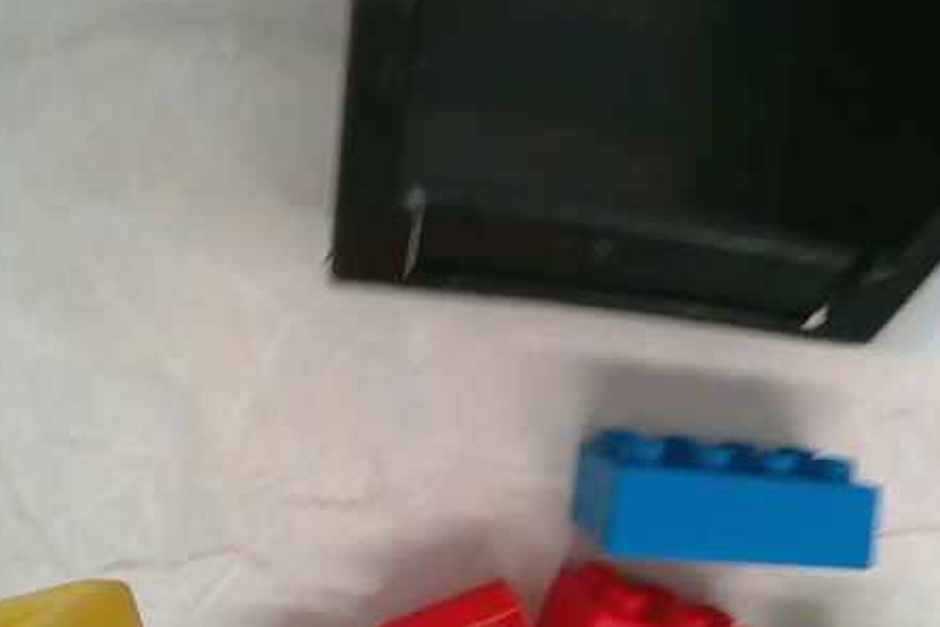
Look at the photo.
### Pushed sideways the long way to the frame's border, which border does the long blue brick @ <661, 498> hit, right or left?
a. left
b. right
a. left

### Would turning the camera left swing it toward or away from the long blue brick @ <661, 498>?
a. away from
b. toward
a. away from

